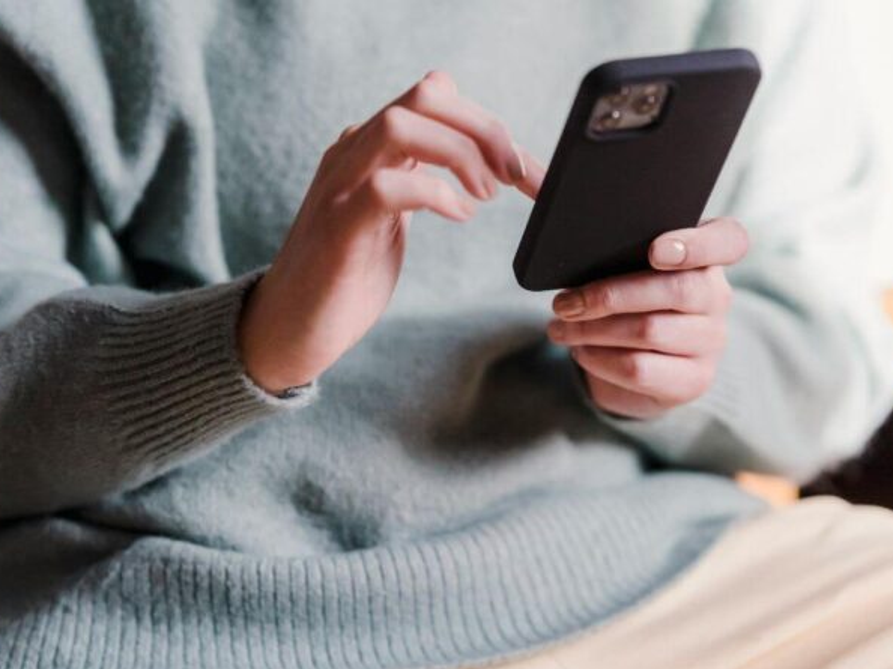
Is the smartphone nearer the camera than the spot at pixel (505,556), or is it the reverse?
The smartphone
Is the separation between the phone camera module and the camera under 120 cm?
Yes
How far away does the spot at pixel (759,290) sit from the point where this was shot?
117.5 cm
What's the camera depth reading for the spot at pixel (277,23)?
103.1 cm
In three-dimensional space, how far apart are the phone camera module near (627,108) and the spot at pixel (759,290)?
38.0 cm
